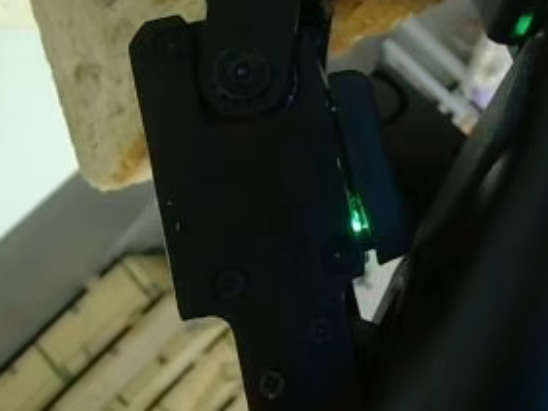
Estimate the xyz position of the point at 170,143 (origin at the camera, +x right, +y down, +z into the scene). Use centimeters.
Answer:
(-1.3, -0.8, 8.0)

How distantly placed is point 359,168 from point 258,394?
1.23 inches

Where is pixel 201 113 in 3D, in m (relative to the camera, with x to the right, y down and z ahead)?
(-0.009, -0.012, 0.079)

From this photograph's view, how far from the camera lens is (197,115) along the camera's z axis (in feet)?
0.260

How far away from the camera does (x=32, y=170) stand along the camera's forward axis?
57.9cm

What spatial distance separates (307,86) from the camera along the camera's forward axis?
7.8cm

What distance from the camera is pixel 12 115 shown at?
19.51 inches

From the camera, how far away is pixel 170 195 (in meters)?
0.080

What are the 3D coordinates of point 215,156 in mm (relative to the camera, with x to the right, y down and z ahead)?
(-7, -6, 79)

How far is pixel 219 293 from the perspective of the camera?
3.09 inches

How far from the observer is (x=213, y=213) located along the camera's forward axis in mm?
79

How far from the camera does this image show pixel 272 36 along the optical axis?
7.8 centimetres

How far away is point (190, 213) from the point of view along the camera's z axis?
7.9 cm
